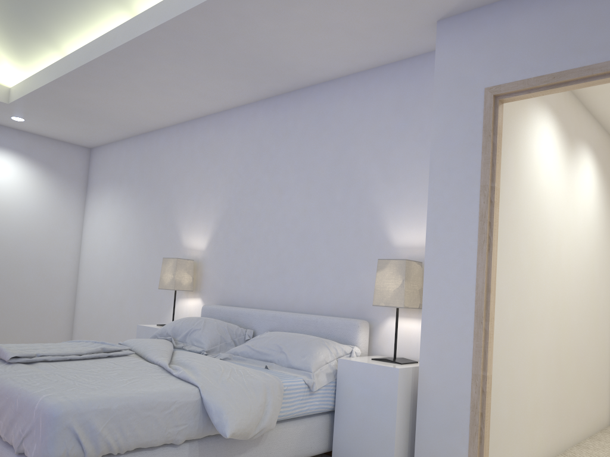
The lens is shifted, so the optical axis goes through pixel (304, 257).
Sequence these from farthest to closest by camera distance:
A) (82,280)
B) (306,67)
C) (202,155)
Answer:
1. (82,280)
2. (202,155)
3. (306,67)

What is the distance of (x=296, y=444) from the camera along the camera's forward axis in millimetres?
2796

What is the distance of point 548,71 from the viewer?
2.48m

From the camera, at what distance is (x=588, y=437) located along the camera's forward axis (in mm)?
4074

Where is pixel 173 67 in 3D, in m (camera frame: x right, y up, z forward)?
(-0.94, 1.35, 3.77)

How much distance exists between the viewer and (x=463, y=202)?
2702 millimetres

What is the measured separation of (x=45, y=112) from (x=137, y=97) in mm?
1213

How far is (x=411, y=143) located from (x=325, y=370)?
4.89ft

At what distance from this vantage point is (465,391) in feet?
8.51

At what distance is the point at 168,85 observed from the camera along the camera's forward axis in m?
4.11

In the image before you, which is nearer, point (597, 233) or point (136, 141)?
point (597, 233)

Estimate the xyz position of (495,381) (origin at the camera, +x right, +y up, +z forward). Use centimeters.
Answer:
(99, -65, 273)

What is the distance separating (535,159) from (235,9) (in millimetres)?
1960

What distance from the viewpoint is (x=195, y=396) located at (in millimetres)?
2273

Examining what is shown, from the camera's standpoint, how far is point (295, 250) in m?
3.87

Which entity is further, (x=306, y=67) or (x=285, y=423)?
(x=306, y=67)

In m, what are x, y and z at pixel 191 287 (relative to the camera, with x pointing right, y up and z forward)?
(-0.98, -0.27, 4.54)

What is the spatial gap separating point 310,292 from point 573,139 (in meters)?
2.16

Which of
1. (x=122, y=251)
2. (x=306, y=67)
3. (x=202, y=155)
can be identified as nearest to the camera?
(x=306, y=67)

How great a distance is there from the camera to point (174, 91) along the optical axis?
13.9 feet

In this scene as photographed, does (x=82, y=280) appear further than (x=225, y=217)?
Yes

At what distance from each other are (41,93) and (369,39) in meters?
2.94

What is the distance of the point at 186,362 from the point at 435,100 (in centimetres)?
193
